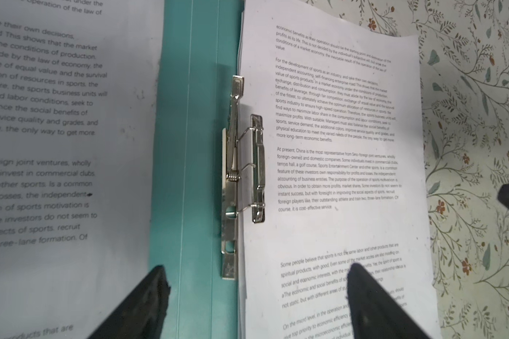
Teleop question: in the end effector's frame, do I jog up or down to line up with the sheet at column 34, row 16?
up
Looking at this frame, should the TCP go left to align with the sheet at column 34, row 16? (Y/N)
Y
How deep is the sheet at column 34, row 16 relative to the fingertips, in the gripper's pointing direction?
approximately 9.9 centimeters
